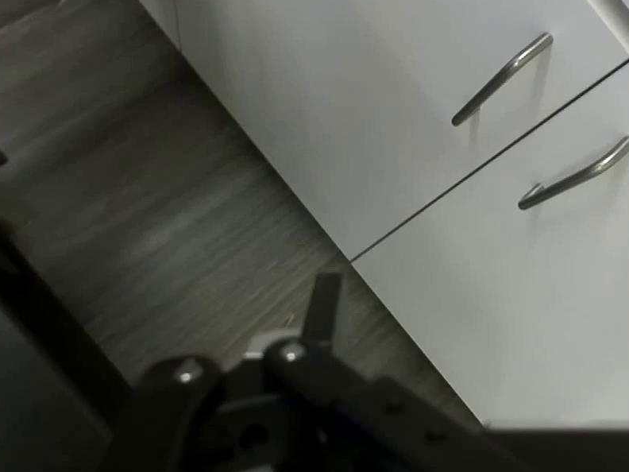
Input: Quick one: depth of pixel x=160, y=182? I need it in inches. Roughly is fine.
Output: about 44 inches
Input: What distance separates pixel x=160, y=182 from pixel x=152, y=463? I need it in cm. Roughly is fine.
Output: about 107 centimetres
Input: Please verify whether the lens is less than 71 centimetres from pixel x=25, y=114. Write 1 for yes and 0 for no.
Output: 0
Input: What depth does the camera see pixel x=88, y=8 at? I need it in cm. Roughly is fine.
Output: about 113 centimetres
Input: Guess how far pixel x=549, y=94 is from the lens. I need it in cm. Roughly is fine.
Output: about 38 centimetres
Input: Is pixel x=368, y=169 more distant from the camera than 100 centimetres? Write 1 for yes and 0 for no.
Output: 0
